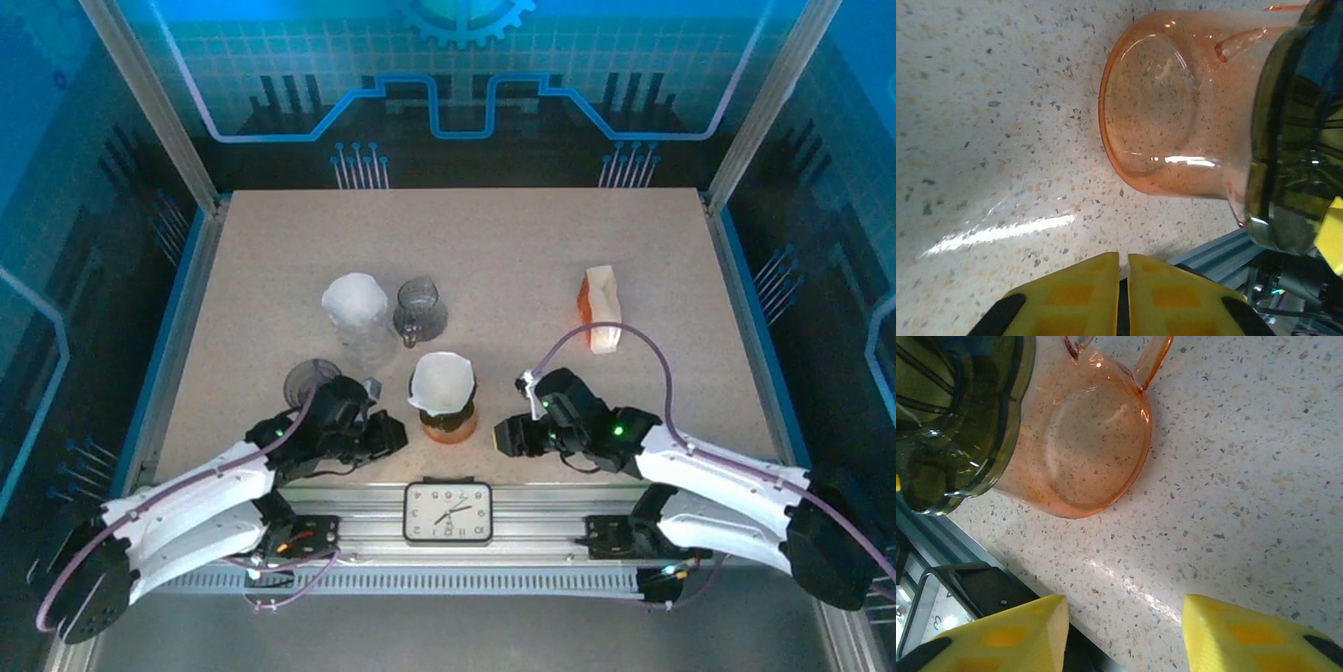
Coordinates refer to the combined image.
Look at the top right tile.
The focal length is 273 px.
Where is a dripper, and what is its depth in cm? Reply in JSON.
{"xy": [1298, 133], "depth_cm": 8.0}
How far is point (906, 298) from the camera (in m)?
0.103
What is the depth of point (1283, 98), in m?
0.075
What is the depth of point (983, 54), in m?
0.104
